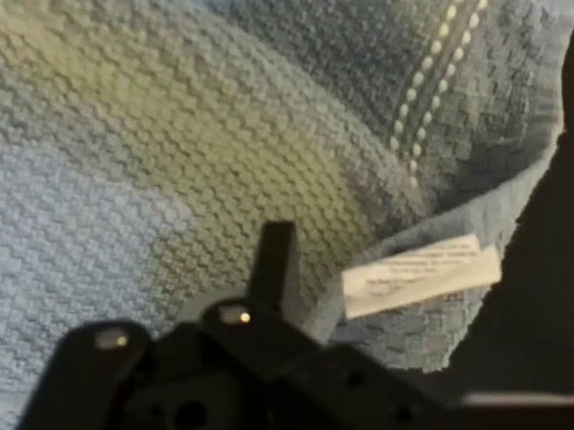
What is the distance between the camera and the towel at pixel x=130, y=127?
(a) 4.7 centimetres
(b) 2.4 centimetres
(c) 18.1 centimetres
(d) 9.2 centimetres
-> (c)
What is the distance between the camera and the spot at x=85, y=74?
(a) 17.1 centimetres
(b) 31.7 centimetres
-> (a)
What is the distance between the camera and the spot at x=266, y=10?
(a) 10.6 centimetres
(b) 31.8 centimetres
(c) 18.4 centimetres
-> (c)
